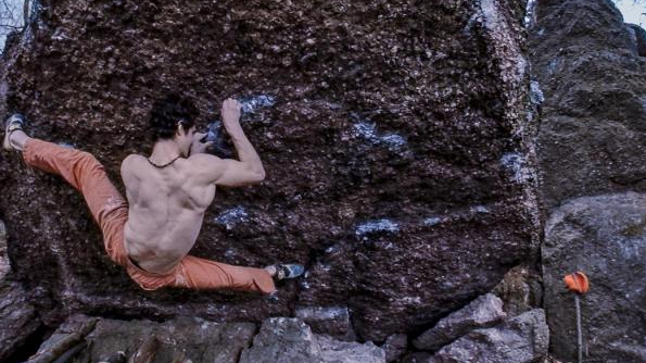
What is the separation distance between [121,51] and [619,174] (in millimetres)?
5499

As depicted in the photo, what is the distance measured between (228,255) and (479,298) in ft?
6.54

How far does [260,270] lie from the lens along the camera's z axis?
4.24 meters

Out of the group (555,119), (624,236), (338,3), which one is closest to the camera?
(338,3)

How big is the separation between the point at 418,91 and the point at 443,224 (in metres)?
1.04

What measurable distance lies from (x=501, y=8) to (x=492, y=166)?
108 centimetres

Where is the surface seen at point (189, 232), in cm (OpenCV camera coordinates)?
(-83, 29, 382)

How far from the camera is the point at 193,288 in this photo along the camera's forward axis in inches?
167

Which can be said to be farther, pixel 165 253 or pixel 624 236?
pixel 624 236

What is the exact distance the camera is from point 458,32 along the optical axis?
352cm

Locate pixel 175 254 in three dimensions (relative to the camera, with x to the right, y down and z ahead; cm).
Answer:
(-93, 44, 389)

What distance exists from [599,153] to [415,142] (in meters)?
3.83

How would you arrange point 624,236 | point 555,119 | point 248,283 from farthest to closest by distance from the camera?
point 555,119 > point 624,236 > point 248,283

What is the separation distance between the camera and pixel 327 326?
14.7ft

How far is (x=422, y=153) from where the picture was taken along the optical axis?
3.89 meters

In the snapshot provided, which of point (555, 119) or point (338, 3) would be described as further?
point (555, 119)

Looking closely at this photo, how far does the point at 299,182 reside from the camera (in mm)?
4008

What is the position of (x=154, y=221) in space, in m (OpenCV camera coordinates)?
(-1.03, 0.22, 3.75)

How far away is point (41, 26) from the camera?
145 inches

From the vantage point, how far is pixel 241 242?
417 centimetres

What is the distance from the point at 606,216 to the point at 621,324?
107 cm

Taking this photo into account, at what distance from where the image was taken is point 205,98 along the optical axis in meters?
3.74

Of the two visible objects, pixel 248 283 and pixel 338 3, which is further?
pixel 248 283
